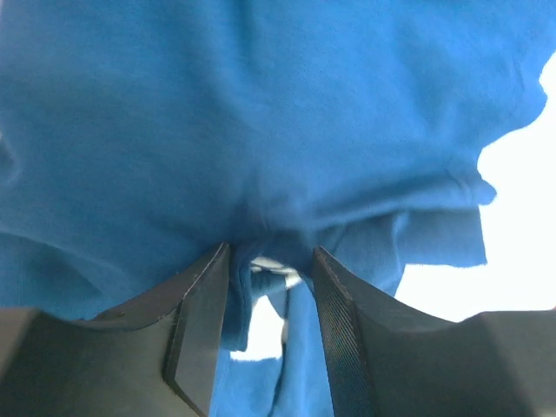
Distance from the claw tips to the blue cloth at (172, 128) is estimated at 6.5 centimetres.
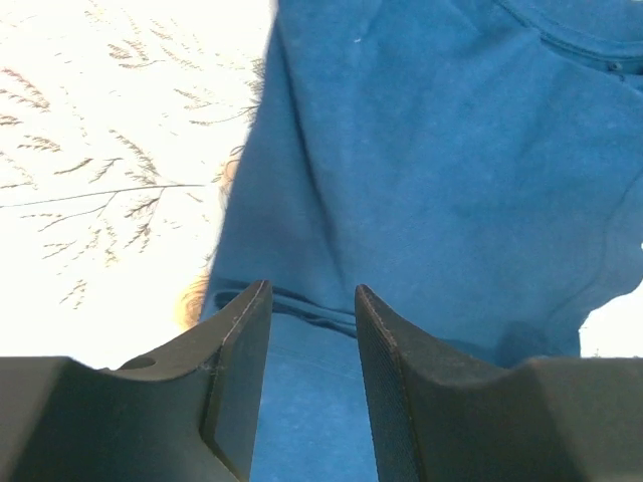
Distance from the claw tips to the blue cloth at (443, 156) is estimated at 9.6 centimetres.
